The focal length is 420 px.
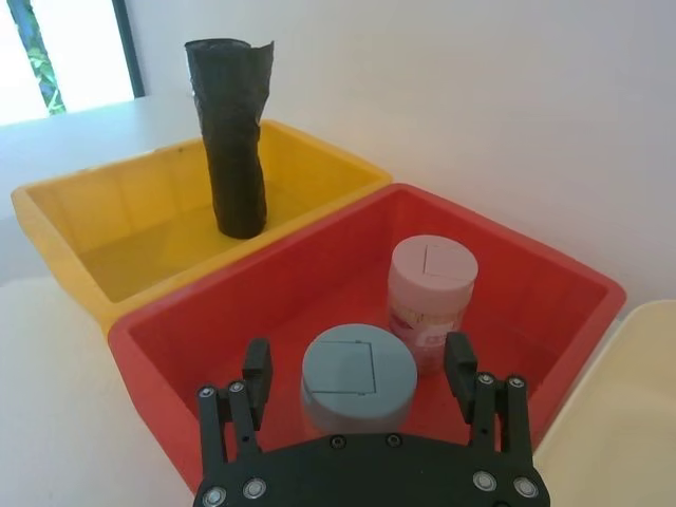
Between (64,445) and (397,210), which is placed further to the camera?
(397,210)

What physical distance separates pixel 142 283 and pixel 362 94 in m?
0.279

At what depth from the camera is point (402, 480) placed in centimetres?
10.1

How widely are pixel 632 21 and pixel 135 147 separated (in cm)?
52.6

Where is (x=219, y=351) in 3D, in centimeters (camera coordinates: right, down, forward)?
(-7.7, 6.4, 27.0)

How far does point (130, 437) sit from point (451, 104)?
344 millimetres

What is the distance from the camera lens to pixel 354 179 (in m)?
0.376

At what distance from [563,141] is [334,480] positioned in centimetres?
30.0

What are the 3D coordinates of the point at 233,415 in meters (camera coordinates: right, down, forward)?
(-0.034, 0.053, 0.136)

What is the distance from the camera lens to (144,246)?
37.4cm

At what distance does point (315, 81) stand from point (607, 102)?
0.980 feet

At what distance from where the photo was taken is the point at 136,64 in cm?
82.2

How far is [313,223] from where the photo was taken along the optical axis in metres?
0.293

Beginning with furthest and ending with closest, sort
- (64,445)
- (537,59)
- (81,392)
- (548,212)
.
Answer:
(548,212)
(537,59)
(81,392)
(64,445)

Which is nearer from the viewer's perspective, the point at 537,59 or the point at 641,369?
the point at 641,369

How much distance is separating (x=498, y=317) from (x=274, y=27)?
1.335 ft

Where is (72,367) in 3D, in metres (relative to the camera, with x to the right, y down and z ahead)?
(-0.176, 0.076, 0.273)

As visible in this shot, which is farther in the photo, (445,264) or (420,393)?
(420,393)

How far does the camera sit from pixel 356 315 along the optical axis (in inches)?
12.56

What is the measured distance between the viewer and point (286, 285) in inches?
11.41

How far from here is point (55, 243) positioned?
261 millimetres

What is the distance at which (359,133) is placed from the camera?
45.6cm

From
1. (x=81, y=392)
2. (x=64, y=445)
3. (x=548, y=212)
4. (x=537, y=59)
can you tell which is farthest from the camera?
(x=548, y=212)
